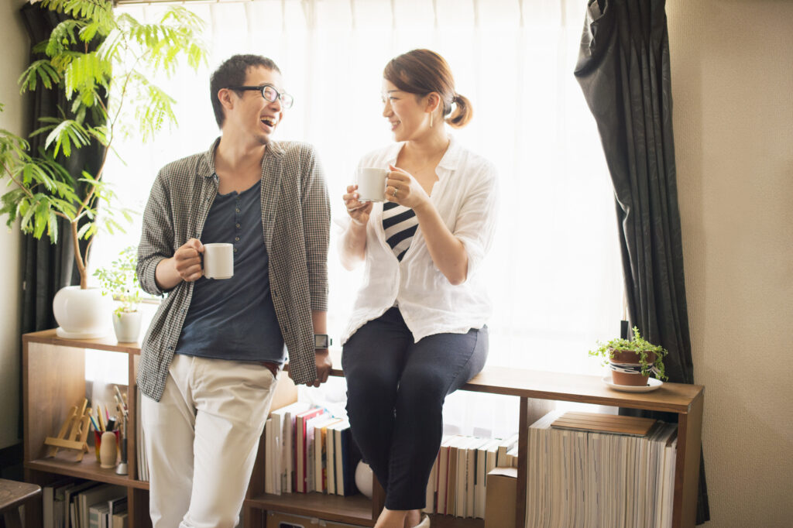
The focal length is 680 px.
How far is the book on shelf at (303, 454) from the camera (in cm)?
223.6
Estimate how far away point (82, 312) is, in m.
2.480
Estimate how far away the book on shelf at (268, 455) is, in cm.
222.3
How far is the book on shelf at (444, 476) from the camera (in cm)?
212.1
